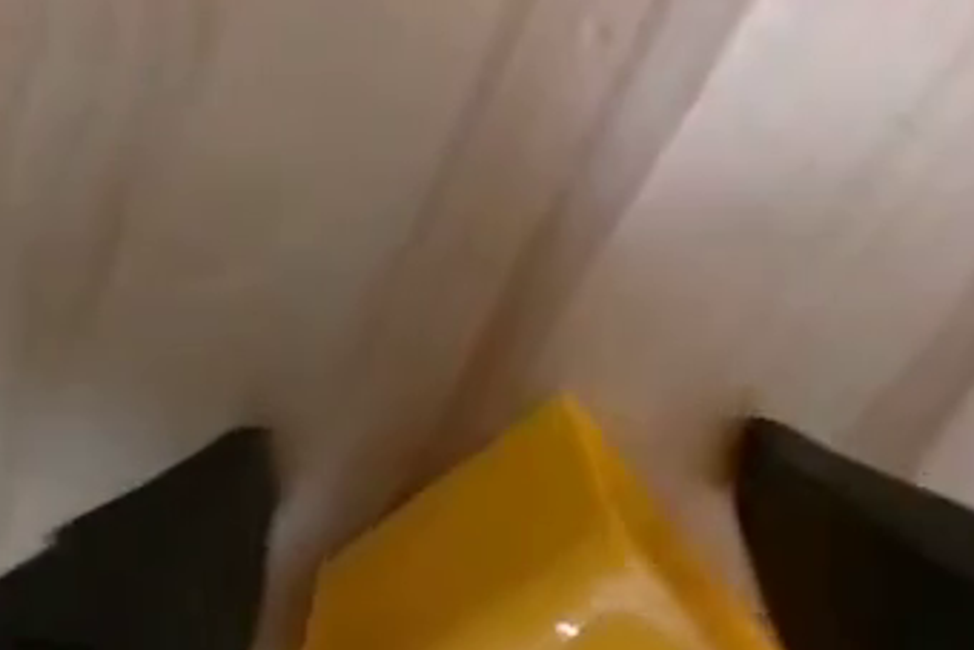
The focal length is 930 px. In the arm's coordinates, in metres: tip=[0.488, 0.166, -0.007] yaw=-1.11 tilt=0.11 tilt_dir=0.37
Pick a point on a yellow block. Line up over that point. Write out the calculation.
Yellow block: at (548, 622)
Spot straight below the gripper: (512, 464)
Offset right in the picture ~ 0.000 m
Offset up in the picture ~ -0.002 m
Picture right, in the arm's axes = (cos(yaw), sin(yaw)) = (cos(-1.11), sin(-1.11)) = (0.445, -0.896)
Picture up, in the arm's axes = (-sin(yaw), cos(yaw)) = (0.896, 0.445)
Move = offset right * picture right + offset up * picture up = 0.000 * (0.445, -0.896) + (-0.002) * (0.896, 0.445) = (-0.002, -0.001) m
Target = tip + move = (0.488, 0.166) + (-0.002, -0.001) = (0.486, 0.165) m
Length of the move = sqrt((-0.002)**2 + (-0.001)**2) = 0.002 m
Lined up already (within 0.02 m)? 0.002 < 0.02, so yes
